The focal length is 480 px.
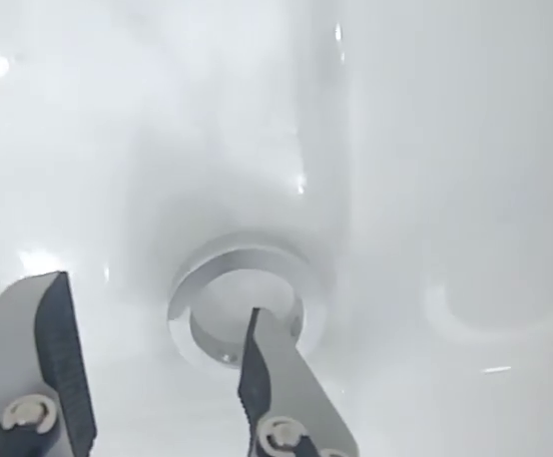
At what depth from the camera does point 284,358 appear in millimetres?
114

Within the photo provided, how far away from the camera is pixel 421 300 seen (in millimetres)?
176

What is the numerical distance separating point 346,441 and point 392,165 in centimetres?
8.9

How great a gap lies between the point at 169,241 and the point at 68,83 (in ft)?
0.18

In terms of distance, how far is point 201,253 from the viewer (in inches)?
6.05

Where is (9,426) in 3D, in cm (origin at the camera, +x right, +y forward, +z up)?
(-4.7, 7.4, -3.5)

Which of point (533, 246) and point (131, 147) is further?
point (533, 246)

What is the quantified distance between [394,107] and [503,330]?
0.286 feet

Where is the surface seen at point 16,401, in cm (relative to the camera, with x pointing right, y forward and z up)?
(-4.9, 8.0, -3.2)

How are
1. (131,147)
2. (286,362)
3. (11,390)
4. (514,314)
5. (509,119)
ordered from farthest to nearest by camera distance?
(514,314)
(509,119)
(131,147)
(286,362)
(11,390)

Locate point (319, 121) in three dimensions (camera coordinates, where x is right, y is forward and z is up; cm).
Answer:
(1.1, 15.2, 2.9)

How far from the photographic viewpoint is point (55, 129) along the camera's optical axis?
0.444ft

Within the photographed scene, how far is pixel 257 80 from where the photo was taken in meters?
0.14

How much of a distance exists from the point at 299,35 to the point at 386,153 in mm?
42

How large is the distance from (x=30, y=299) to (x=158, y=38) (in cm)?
7.8

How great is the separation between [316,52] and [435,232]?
0.216ft

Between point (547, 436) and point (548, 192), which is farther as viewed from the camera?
point (547, 436)

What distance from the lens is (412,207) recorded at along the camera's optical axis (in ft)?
0.54

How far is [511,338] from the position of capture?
0.19 m

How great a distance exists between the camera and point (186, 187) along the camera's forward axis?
0.15 meters

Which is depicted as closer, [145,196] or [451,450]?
[145,196]

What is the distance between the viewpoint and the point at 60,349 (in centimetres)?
9.9

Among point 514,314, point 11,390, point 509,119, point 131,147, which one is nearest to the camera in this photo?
point 11,390
